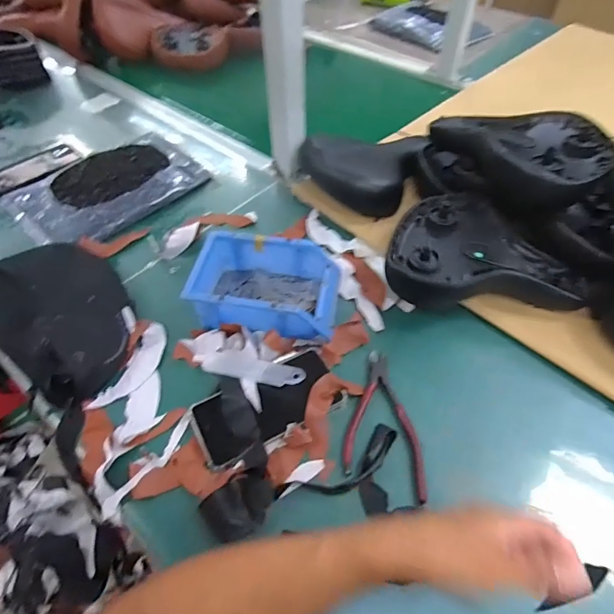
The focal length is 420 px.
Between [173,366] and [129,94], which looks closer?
[173,366]

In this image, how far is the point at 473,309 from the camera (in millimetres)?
542

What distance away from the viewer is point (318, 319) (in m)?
0.506

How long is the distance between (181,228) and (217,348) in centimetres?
22.5

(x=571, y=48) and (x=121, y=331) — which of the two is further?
(x=571, y=48)

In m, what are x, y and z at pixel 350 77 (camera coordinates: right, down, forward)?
(0.110, -0.585, 1.063)

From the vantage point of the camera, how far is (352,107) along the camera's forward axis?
1.100m

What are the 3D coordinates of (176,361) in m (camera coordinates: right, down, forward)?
(-0.163, 0.068, 0.518)

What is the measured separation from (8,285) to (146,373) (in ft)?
0.727

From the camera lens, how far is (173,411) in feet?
1.559

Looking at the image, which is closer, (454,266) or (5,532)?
(454,266)

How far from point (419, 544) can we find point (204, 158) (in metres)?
0.740

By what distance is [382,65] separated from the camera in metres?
1.038

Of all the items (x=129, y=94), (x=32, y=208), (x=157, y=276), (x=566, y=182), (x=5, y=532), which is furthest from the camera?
(x=129, y=94)

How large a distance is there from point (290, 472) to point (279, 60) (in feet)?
1.799

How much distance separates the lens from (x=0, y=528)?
893 mm

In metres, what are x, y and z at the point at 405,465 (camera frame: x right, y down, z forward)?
(0.103, 0.166, 0.437)

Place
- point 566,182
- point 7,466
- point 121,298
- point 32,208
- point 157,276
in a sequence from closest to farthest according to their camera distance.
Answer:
point 566,182 → point 121,298 → point 157,276 → point 32,208 → point 7,466

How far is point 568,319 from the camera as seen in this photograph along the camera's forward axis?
0.536 metres

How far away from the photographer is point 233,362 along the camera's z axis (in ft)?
1.629

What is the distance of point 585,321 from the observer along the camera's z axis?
532 millimetres

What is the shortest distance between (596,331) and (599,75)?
0.853m

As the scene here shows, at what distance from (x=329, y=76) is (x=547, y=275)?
0.809 metres
